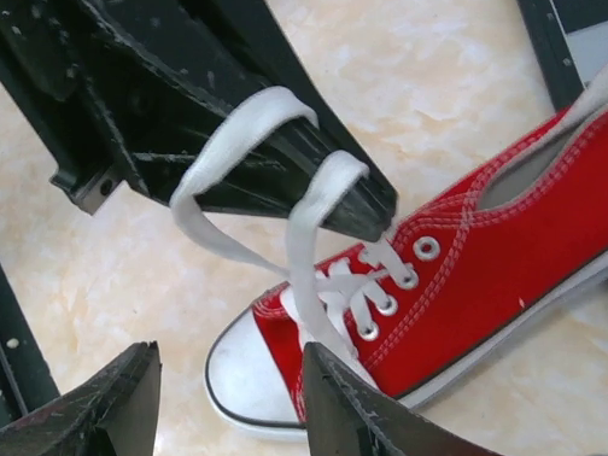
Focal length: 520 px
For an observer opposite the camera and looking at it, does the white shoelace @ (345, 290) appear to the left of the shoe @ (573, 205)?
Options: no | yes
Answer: no
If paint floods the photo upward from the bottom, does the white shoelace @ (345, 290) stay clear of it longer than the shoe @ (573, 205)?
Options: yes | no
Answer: no
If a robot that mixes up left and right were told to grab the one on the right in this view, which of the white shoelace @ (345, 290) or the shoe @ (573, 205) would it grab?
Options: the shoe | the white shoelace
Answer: the white shoelace
